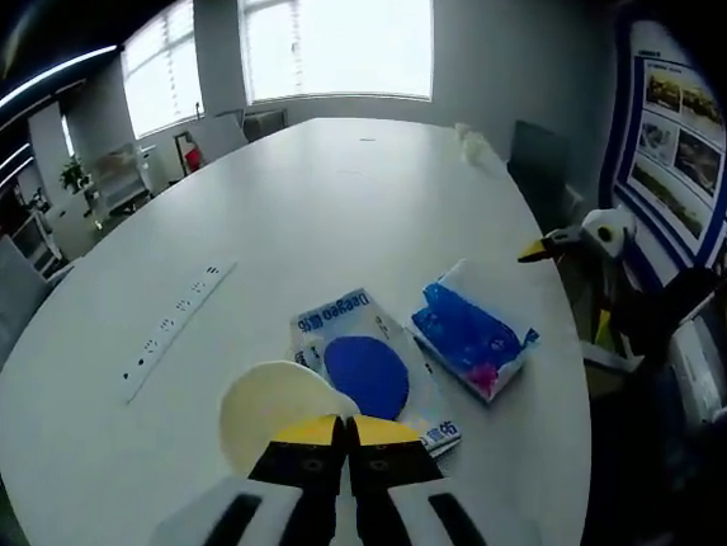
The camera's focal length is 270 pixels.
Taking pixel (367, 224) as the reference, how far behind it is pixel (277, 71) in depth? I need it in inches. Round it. 56 inches
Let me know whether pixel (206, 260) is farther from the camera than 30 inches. No
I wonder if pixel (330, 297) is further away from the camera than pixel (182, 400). Yes
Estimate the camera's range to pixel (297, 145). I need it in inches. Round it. 40 inches
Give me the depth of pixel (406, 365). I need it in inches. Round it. 10 inches
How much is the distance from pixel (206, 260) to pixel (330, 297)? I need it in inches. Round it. 10 inches
